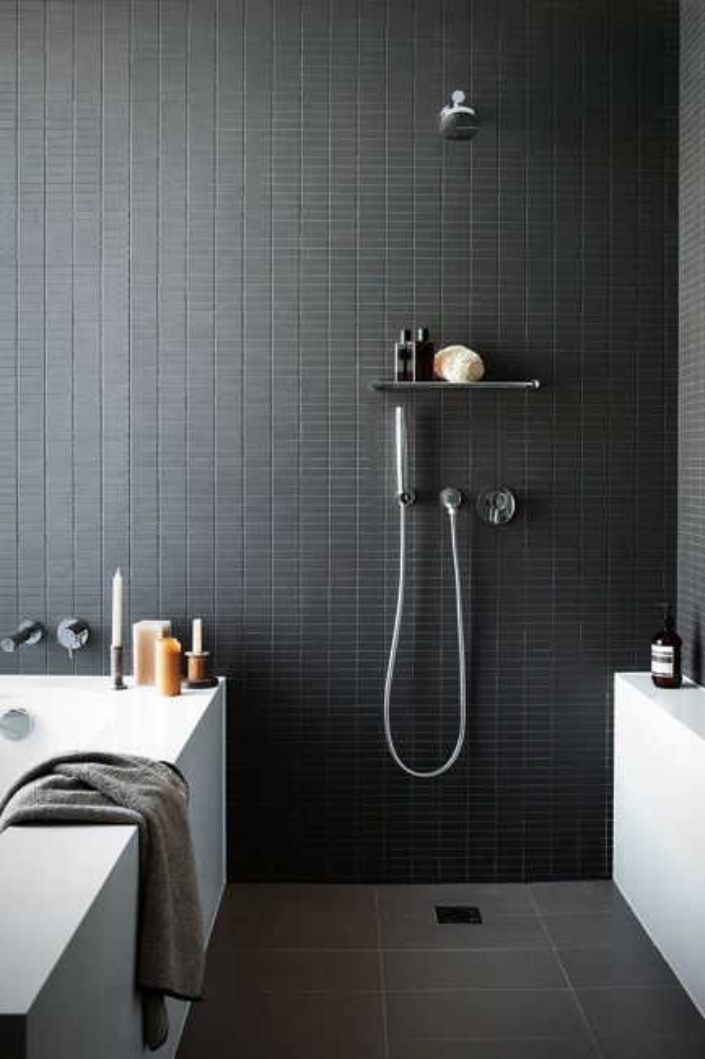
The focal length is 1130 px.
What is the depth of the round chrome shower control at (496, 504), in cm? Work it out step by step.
Edges: (475, 507), (517, 507)
Actual span ≈ 12.6 cm
Span in pixels = 517 − 475 = 42 px
Depth = focal length × actual span / span in pixels = 1130 × 12.6 / 42 = 339.0 cm
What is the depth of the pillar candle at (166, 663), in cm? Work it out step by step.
Edges: (168, 636), (168, 697)
Actual span ≈ 17.0 cm
Span in pixels = 697 − 636 = 61 px
Depth = focal length × actual span / span in pixels = 1130 × 17.0 / 61 = 314.9 cm
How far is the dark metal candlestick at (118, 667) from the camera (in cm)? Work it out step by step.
Edges: (116, 645), (118, 690)
Actual span ≈ 13.0 cm
Span in pixels = √((118 − 116)² + (690 − 645)²) = 45 px
Depth = focal length × actual span / span in pixels = 1130 × 13.0 / 45 = 326.4 cm
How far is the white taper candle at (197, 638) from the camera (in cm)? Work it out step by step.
Edges: (197, 617), (197, 655)
Actual span ≈ 11.1 cm
Span in pixels = 655 − 617 = 38 px
Depth = focal length × actual span / span in pixels = 1130 × 11.1 / 38 = 330.1 cm
